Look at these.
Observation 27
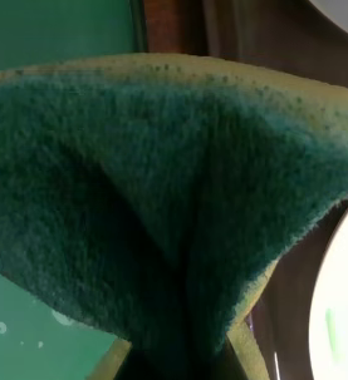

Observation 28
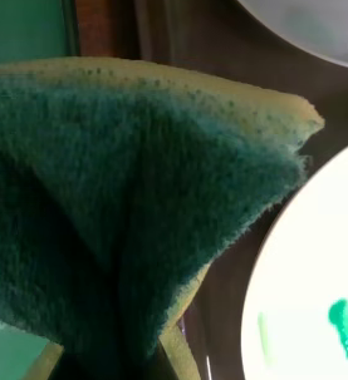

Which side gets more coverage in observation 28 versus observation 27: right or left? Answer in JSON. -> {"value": "right"}
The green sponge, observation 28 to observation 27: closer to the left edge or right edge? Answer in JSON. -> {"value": "right edge"}
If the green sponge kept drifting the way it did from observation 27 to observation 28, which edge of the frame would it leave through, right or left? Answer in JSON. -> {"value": "left"}
